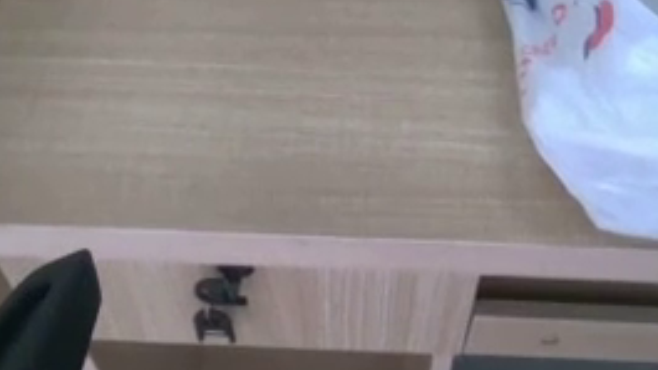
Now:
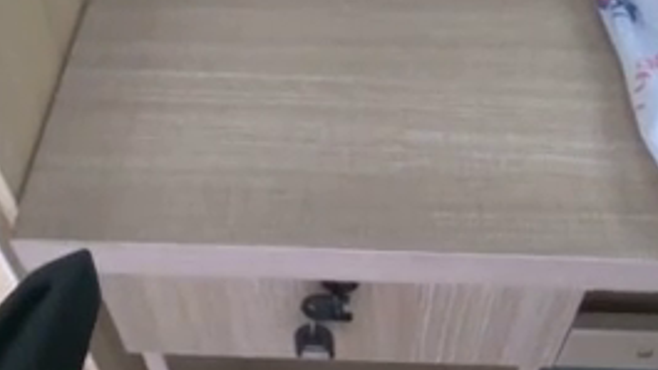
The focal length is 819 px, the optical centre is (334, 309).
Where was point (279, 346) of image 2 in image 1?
[183, 331]
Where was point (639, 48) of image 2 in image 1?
[527, 35]
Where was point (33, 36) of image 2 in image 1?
out of view
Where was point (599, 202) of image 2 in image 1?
[486, 187]
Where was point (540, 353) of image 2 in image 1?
[446, 340]
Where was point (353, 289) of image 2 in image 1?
[249, 273]
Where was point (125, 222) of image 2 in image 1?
[18, 205]
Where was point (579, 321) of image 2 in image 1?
[481, 308]
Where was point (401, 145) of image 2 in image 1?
[295, 131]
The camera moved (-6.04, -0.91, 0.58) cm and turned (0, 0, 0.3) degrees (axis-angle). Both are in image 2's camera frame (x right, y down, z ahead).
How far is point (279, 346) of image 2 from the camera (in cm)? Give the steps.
Same point in image 1: (183, 331)
Lens distortion: small
With the camera's turn undone = (183, 331) rotated by (0, 0, -0.3) degrees = (183, 332)
Parallax in x = 183 - 279 = -96 px
Pixels from centre = 183 - 334 = -151 px
Depth = (focal length * move right - pixels from centre * move ahead) / parallax = (819 * (-6.04) - (-151) * 0.58) / (-96) = (-4946.76 - (-87.58)) / (-96) = -4859.18 / (-96) = 50.6 cm
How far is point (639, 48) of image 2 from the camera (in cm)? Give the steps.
Same point in image 1: (527, 35)
Lens distortion: small
With the camera's turn undone = (527, 35) rotated by (0, 0, -0.3) degrees = (526, 34)
Parallax in x = 526 - 639 = -113 px
Pixels from centre = 526 - 334 = 192 px
Depth = (focal length * move right - pixels from centre * move ahead) / parallax = (819 * (-6.04) - 192 * 0.58) / (-113) = (-4946.76 - 111.36) / (-113) = -5058.12 / (-113) = 44.8 cm
